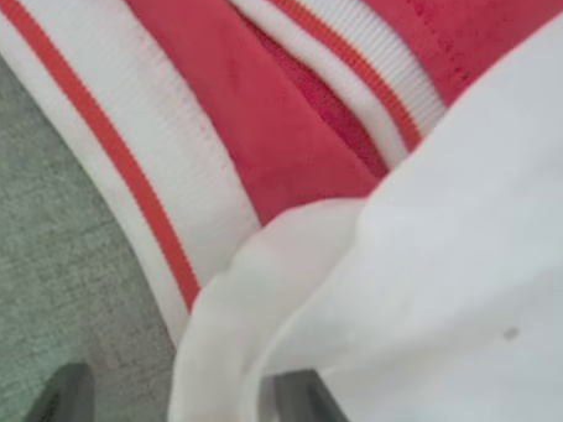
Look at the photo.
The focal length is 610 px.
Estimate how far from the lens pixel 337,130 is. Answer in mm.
Pixel 337,130 lies at roughly 127 millimetres from the camera.
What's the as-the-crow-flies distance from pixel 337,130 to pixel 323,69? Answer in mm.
Pixel 323,69 lies at a distance from pixel 337,130 of about 12 millimetres.
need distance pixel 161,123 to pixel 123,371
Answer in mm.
Pixel 161,123 and pixel 123,371 are 48 millimetres apart.
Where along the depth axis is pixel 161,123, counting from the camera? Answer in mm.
Looking through the camera, pixel 161,123 is about 113 millimetres away.
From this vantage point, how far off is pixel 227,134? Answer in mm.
Looking through the camera, pixel 227,134 is about 117 millimetres away.
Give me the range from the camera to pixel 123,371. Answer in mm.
Seen from the camera, pixel 123,371 lies at a depth of 112 millimetres.
